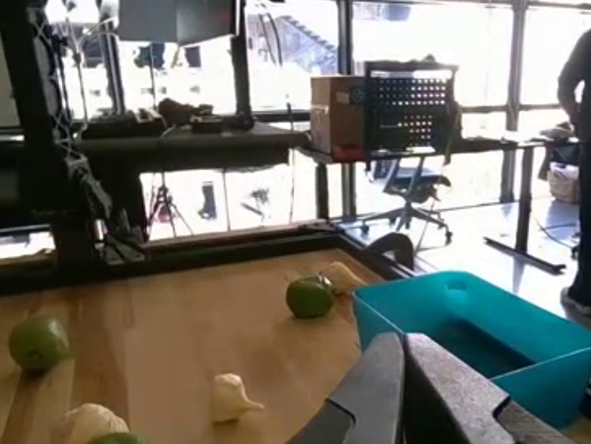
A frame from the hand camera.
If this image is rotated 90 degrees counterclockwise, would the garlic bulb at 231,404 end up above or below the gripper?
below
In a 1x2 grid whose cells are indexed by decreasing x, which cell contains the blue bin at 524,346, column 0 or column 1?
column 0
